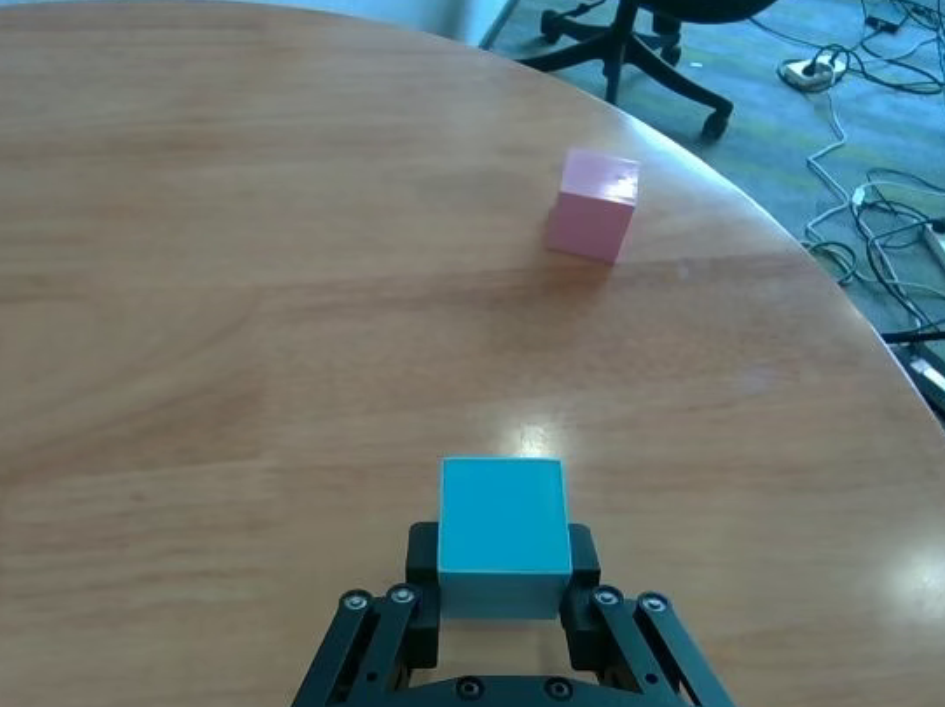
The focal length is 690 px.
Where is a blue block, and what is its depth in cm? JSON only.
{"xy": [505, 566], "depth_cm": 15.2}
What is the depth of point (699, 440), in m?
0.234
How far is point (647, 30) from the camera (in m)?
1.808
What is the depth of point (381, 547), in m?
0.201
